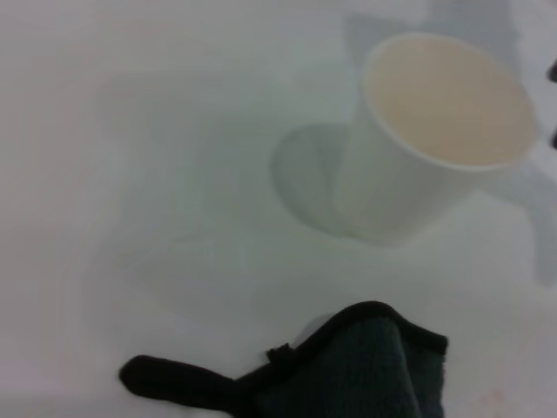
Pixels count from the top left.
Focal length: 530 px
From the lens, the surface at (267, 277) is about 238 millimetres away.
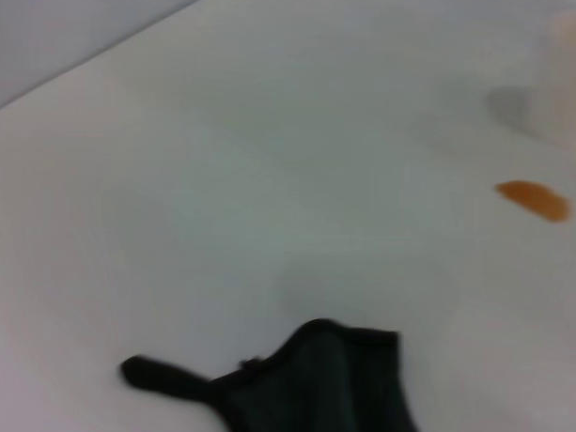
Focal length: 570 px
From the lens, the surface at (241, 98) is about 443 millimetres away.
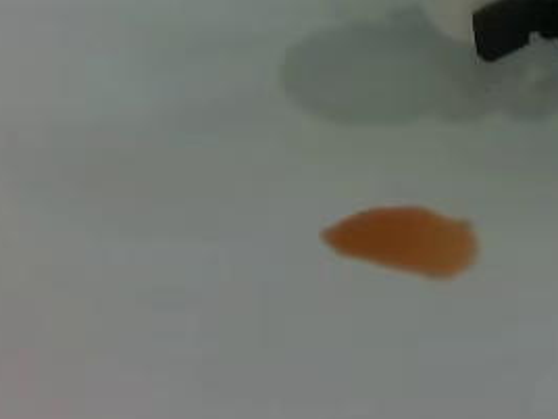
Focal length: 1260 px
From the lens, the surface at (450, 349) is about 359 millimetres away.
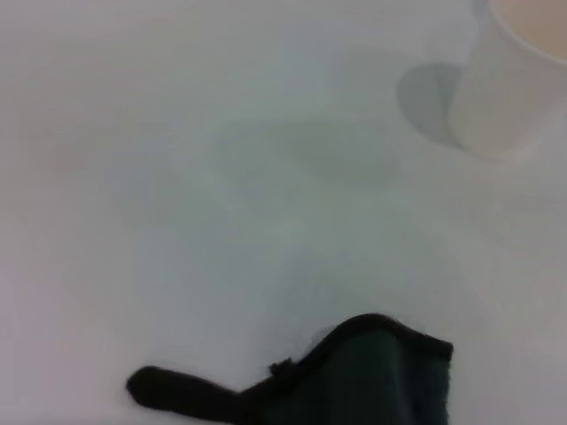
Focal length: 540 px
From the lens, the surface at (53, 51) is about 305 millimetres away.
